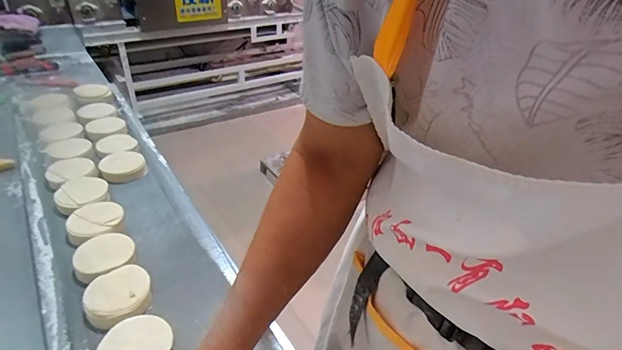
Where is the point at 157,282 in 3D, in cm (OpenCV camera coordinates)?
(-23.8, 16.7, 59.6)

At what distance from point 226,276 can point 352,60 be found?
48.6 cm

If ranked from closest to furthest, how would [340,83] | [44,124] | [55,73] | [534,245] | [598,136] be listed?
[598,136]
[534,245]
[340,83]
[44,124]
[55,73]

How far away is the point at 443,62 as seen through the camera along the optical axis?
20.7cm

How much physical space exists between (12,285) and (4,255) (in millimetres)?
75

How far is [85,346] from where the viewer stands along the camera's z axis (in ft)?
1.696

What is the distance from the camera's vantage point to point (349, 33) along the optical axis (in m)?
0.258

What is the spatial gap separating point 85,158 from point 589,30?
90.7 centimetres

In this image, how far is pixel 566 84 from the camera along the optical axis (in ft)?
0.531

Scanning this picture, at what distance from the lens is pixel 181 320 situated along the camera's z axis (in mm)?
565

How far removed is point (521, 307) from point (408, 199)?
0.407ft

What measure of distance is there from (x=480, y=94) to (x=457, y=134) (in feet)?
0.088

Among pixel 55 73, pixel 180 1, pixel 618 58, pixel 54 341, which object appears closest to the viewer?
pixel 618 58

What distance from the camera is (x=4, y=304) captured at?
597 mm

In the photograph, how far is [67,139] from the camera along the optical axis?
0.889 meters

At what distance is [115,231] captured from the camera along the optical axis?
2.201 feet

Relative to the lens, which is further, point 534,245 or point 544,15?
point 534,245

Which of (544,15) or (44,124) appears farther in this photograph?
(44,124)

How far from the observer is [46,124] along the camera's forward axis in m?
0.963

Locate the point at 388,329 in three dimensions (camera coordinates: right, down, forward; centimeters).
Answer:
(8.2, 16.6, 41.2)

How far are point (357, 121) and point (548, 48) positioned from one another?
18.2 cm

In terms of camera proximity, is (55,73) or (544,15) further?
(55,73)

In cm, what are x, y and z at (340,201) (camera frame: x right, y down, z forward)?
(3.2, 2.8, 41.6)
